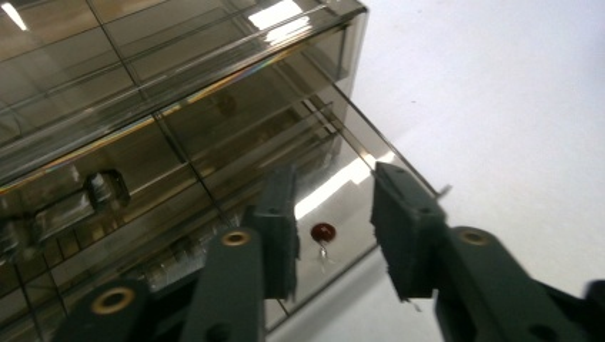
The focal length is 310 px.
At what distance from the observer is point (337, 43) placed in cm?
11.4

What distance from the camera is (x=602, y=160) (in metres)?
0.202

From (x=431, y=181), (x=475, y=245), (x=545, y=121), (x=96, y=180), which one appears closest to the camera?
(x=475, y=245)

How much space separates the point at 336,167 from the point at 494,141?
0.361 feet

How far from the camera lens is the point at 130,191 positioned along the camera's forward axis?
0.354 feet

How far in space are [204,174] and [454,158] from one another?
0.157 metres

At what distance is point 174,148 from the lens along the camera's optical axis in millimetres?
106

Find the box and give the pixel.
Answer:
(141, 113)

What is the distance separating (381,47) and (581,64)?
15.6 centimetres

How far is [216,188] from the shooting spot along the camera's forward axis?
14.3 centimetres

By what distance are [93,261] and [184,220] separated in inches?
1.53

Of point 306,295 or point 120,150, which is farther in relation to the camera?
point 306,295

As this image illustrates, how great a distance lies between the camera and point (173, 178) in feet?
0.387

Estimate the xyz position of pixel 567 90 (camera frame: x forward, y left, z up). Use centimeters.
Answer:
(23.0, -19.8, 6.0)

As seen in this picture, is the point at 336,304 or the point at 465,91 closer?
the point at 336,304

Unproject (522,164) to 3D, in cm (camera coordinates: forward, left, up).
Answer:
(20.0, -14.3, 0.4)

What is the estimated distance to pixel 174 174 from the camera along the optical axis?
0.117 m

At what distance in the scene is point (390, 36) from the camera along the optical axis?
9.99 inches

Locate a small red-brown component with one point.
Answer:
(323, 231)
